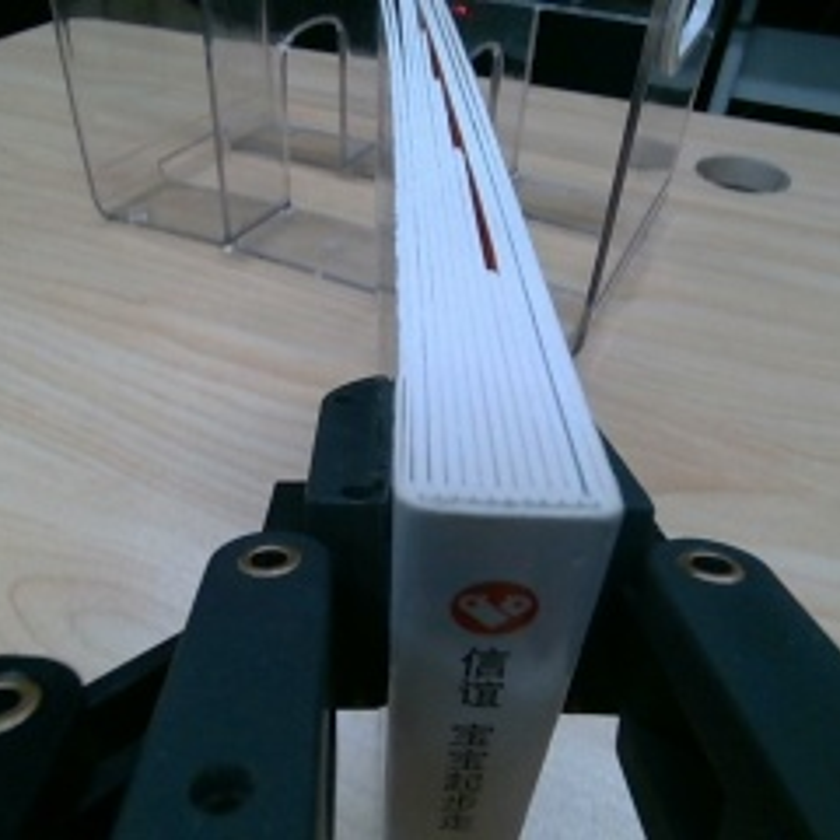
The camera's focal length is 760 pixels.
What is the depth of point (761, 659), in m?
0.06
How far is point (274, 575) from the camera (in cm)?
7.1
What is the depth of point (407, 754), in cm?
8.3
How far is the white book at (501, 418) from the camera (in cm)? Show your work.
Actual size ≈ 1.8 cm
Opposite edges: (397, 420), (589, 418)
Apparent size = √((589 - 397)² + (420 - 418)²) = 192 px
Depth = focal length · actual size / apparent size = 760 · 1.8 / 192 = 7.1 cm
